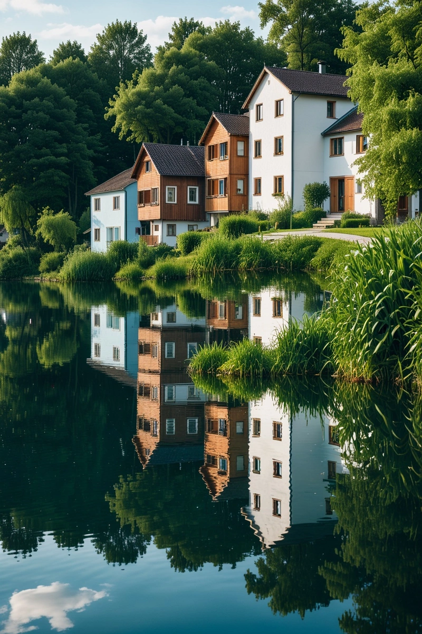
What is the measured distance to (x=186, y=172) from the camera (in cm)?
6066

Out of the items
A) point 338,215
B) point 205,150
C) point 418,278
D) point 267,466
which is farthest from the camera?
point 205,150

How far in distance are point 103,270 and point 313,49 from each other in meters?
39.7

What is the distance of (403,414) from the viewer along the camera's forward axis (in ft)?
37.1

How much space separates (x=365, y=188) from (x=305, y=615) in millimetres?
37721

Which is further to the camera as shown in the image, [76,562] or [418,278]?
[418,278]

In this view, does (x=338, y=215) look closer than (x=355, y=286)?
No

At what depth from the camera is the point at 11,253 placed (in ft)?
208

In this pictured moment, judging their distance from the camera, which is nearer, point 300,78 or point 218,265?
point 218,265

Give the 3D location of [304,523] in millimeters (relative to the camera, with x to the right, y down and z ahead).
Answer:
(834, 1845, 7070)

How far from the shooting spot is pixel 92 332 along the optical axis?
956 inches

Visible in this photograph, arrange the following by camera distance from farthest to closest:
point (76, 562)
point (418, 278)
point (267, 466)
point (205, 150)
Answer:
1. point (205, 150)
2. point (418, 278)
3. point (267, 466)
4. point (76, 562)

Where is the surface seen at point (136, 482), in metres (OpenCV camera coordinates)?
(-0.78, 1.75, 8.36)

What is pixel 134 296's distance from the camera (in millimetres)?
36719

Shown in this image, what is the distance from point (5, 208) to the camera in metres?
68.5

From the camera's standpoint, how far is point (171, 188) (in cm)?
6053

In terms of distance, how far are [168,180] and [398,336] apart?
48609 mm

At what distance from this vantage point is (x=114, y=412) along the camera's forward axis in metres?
12.2

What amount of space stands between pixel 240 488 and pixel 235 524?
3.57ft

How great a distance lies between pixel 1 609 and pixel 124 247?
152ft

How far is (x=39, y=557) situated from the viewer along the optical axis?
6.37 metres

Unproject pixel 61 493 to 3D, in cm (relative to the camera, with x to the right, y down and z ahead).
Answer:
(-151, 178, 799)

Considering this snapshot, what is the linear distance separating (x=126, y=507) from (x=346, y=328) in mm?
7009
